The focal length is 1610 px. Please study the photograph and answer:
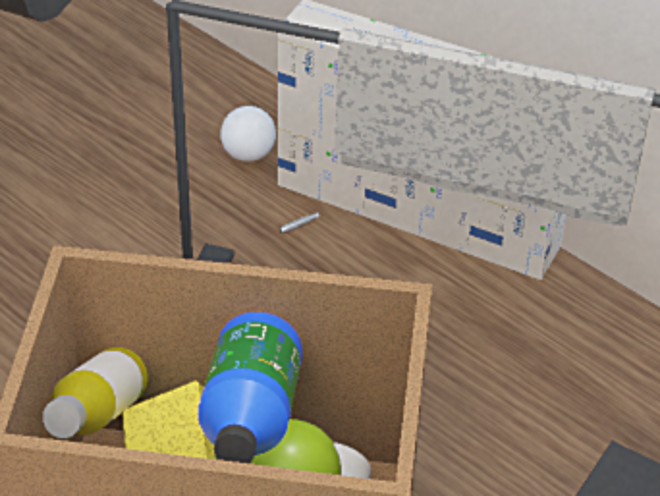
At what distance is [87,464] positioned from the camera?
1.131 meters

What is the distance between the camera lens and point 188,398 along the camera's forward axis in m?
1.273

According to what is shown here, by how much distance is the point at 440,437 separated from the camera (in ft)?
4.666

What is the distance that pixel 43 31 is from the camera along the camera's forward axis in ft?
5.965

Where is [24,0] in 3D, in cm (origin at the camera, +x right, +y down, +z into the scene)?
(-22.7, -18.4, 118.0)

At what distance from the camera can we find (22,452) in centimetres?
113.2

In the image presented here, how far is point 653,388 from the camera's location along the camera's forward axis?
1.467 metres

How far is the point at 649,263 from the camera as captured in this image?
6.034 feet

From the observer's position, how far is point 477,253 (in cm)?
157.4

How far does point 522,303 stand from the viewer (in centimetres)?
153.6
